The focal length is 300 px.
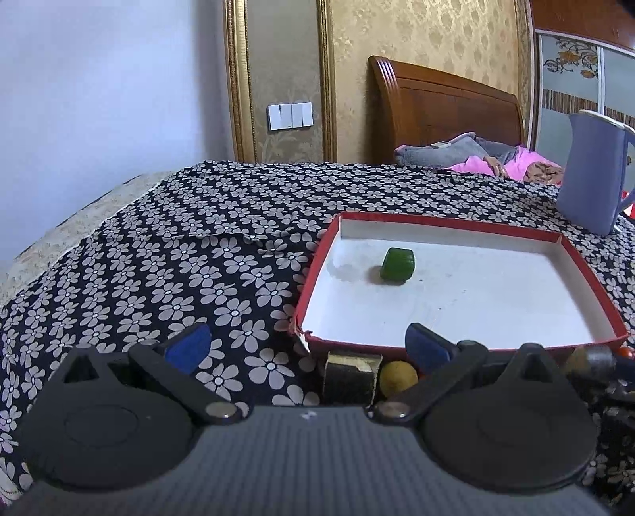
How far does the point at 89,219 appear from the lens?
1.620ft

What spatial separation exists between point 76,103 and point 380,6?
50.49 inches

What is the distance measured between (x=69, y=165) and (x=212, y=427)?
0.974 meters

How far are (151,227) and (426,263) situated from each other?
0.398 meters

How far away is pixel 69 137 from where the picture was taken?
2.035ft

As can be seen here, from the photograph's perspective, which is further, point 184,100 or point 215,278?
point 184,100

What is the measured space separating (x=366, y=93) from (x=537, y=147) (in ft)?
9.061

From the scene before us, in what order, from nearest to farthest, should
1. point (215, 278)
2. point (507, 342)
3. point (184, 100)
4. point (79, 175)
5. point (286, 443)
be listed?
1. point (286, 443)
2. point (507, 342)
3. point (215, 278)
4. point (79, 175)
5. point (184, 100)

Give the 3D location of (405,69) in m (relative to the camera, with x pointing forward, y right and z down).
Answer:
(1.124, 0.446, -0.846)

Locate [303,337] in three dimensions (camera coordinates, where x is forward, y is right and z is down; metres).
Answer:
(0.203, -0.003, 0.059)

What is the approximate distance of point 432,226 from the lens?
0.330m

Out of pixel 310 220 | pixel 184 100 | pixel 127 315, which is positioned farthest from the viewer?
pixel 184 100

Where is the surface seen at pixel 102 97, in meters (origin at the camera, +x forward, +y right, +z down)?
(0.642, -0.621, -0.473)

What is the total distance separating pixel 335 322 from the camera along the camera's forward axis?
0.246 m

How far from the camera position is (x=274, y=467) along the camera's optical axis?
0.146 ft

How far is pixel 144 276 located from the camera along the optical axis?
0.315 meters

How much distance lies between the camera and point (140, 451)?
0.140 feet

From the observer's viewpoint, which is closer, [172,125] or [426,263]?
[426,263]

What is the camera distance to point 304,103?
96.3 centimetres

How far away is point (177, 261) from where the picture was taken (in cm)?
34.2

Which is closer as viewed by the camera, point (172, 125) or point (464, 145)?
point (172, 125)

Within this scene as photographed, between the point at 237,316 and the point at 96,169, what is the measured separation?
0.812m

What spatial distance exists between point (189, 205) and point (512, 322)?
0.513 metres
